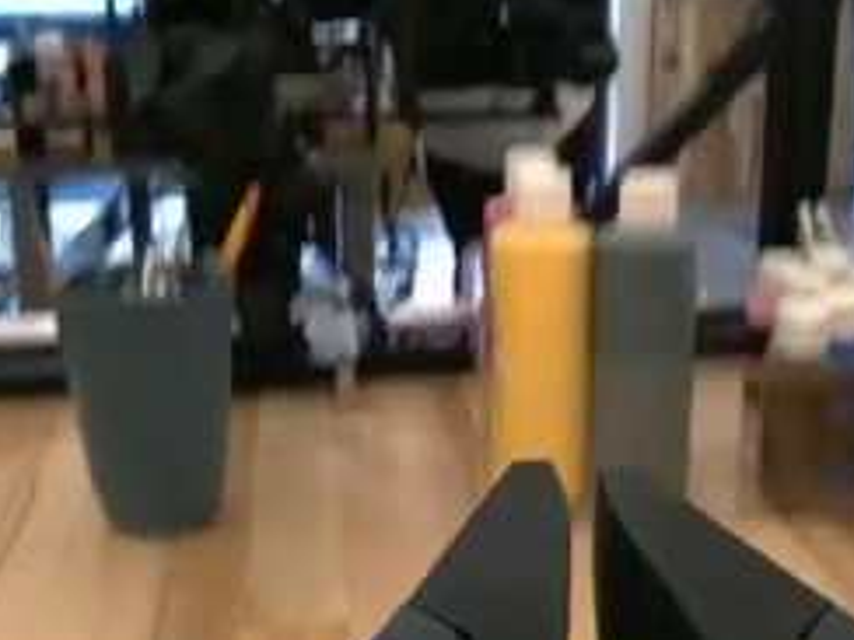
<question>With 12 o'clock as straight ahead, which is closer to the direction of the cup for a viewer at the camera looking where it looks: 3 o'clock or 9 o'clock?</question>
<answer>9 o'clock.</answer>
<question>If the cup started tipping sideways toward the yellow bottle at (544, 340), which side of the cup, left or right as the camera sees it, would need a brace?</question>
<answer>Right.</answer>
